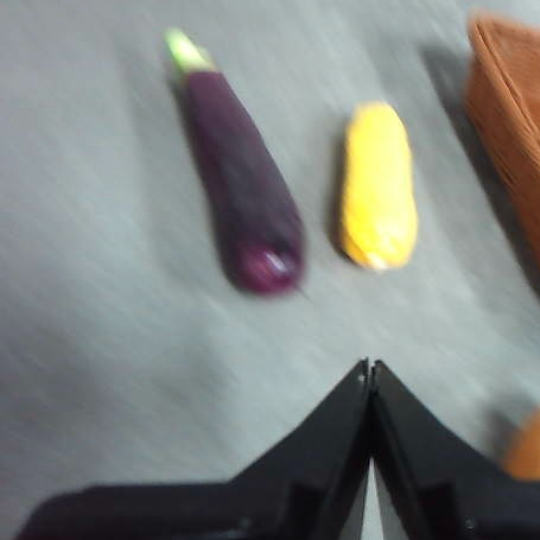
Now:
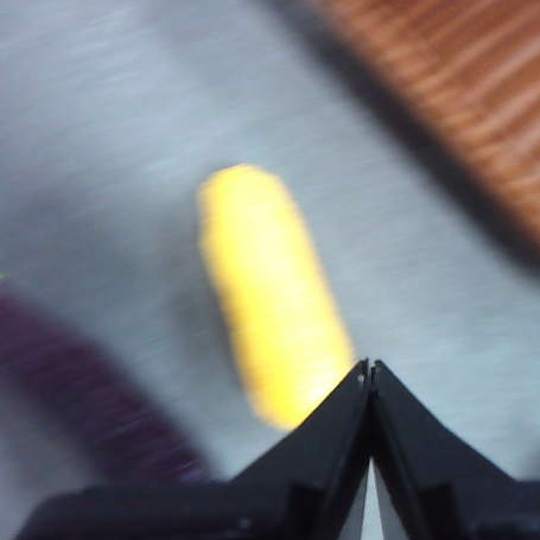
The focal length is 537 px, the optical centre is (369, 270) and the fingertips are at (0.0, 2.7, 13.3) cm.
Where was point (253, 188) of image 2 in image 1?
[387, 118]
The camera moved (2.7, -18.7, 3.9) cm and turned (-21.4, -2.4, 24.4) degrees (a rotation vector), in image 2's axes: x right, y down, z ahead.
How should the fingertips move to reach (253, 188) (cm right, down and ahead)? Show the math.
Same point in image 1: (387, 118)
Lens distortion: small
Without the rotation = (387, 118) rotated by (21.4, 2.4, -24.4) degrees = (289, -128)
Parallax in y = -128 - 188 = -316 px
Pixels from centre = -128 - 270 = -398 px
Depth = (focal length × move down - pixels from centre × move ahead) / parallax = (537 × (-18.7) - (-398) × 3.9) / (-316) = (-10041.9 - (-1552.2)) / (-316) = -8489.7 / (-316) = 26.9 cm
Right of the camera = (x - centre x) × depth / focal length = (253 - 369) × 26.9 / 537 = -5.8 cm
Down from the camera = (y - centre y) × depth / focal length = (188 - 270) × 26.9 / 537 = -4.1 cm
From the fingertips = (right, down, depth) - fingertips = (-5.8, -4.1, 26.9) - (0.0, 2.7, 13.3) = (-5.8, -6.8, 13.6) cm
Is that point where the fingertips would close? no
